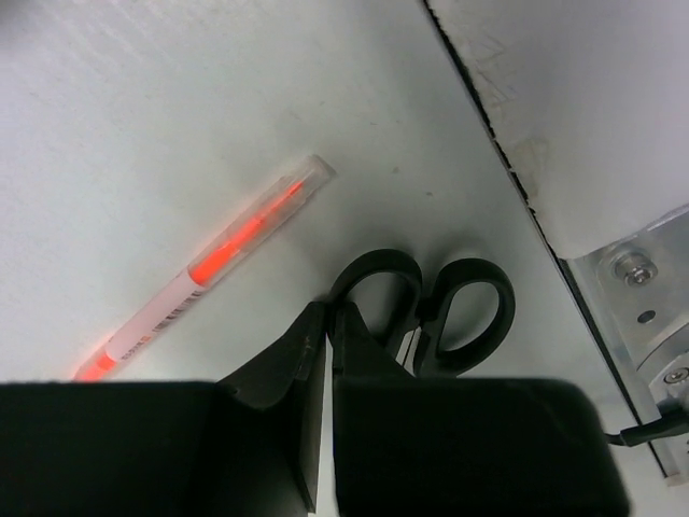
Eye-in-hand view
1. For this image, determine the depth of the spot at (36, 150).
~0.108 m
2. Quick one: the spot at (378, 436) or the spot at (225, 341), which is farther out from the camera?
the spot at (225, 341)
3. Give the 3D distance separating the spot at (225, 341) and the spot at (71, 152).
~0.078 m
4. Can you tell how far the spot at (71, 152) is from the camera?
~0.109 m
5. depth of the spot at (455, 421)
~0.033 m
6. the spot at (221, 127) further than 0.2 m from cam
no
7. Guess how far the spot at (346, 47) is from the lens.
~0.099 m
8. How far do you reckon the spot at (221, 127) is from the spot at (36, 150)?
~0.049 m
